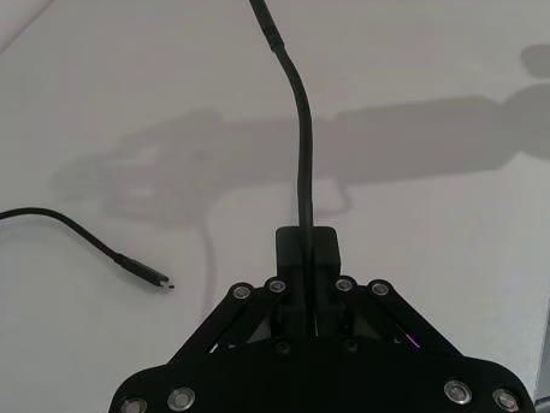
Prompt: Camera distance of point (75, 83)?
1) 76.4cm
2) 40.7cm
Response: 2

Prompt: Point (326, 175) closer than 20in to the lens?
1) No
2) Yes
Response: 2

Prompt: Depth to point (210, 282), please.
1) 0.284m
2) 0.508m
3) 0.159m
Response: 1

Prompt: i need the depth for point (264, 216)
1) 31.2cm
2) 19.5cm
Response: 1

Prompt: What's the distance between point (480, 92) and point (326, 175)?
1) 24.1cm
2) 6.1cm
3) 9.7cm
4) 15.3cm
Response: 4

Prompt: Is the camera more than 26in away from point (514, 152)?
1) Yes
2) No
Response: 2

